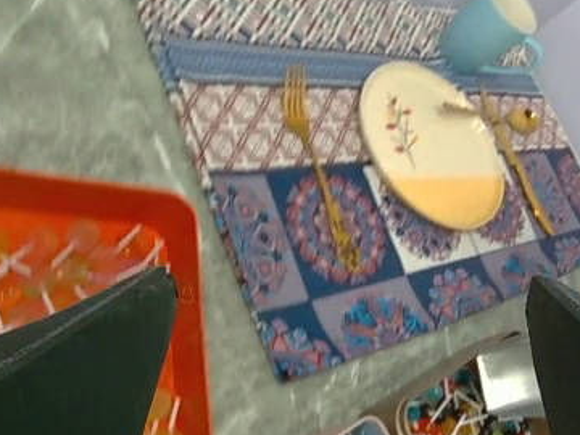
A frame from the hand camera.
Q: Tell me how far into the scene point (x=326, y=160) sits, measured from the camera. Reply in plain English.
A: In camera coordinates, point (x=326, y=160) has a depth of 601 mm.
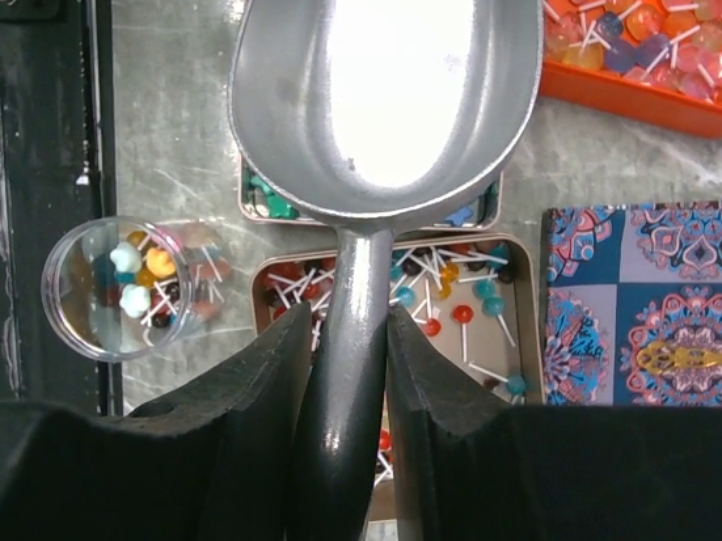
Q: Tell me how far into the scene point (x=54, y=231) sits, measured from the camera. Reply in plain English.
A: In camera coordinates, point (x=54, y=231) has a depth of 388 mm.
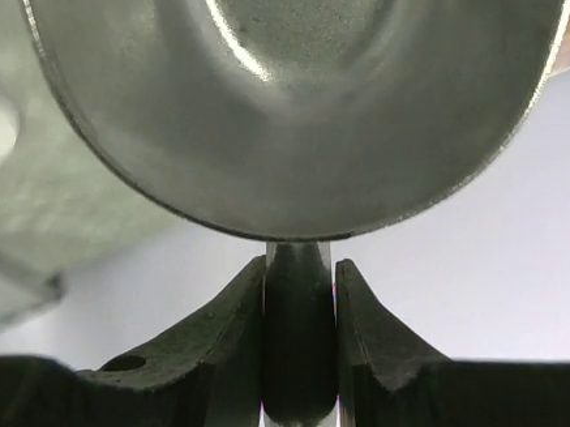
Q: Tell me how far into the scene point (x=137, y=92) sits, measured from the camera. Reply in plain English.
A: In camera coordinates, point (x=137, y=92) has a depth of 96 mm.
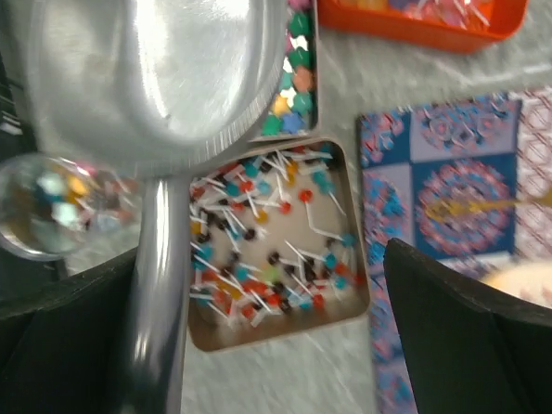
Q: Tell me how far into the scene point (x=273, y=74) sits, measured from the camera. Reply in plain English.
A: In camera coordinates, point (x=273, y=74) has a depth of 118 mm.
